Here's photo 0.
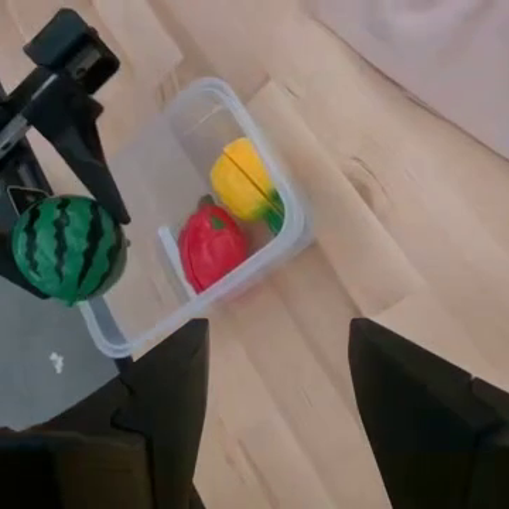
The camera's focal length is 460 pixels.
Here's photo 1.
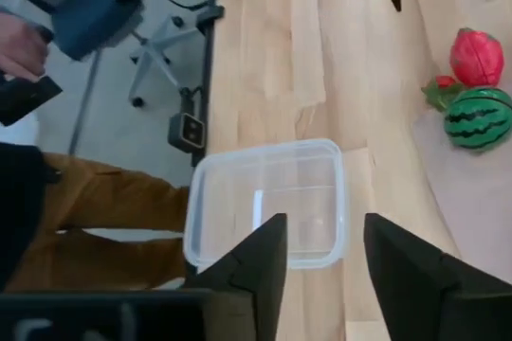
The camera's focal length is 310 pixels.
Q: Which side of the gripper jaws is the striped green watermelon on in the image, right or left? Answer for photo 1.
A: Right
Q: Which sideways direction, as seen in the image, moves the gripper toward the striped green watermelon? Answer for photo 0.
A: Left
